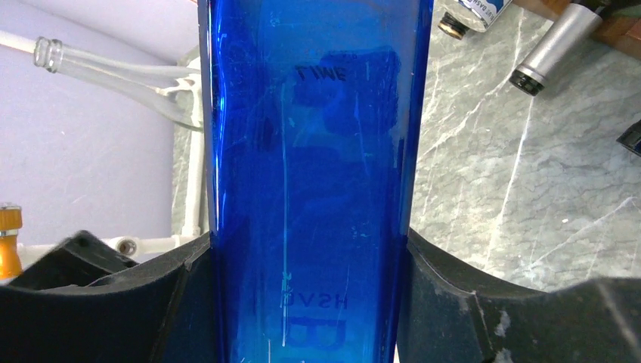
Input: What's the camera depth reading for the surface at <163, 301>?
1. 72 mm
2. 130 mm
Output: 1
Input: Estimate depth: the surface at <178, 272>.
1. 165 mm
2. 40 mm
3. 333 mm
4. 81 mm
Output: 4
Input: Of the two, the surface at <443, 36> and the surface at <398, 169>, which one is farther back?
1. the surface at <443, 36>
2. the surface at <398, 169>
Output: 1
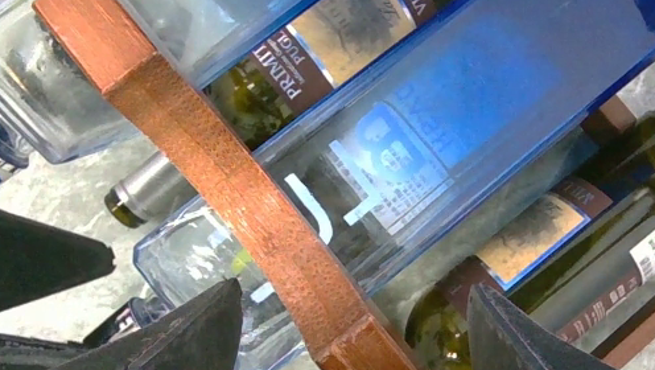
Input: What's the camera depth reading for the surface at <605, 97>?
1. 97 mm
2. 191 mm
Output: 2
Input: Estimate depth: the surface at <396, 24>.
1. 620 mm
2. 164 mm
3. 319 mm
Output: 3
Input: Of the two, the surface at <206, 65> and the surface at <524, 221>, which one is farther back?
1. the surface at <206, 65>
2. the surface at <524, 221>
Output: 2
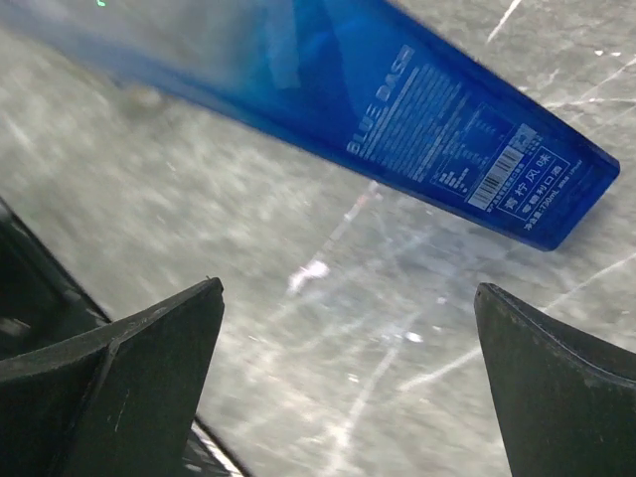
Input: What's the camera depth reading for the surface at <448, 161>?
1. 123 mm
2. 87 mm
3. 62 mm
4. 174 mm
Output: 4
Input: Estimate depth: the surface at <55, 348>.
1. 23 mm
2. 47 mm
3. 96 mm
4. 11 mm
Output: 3
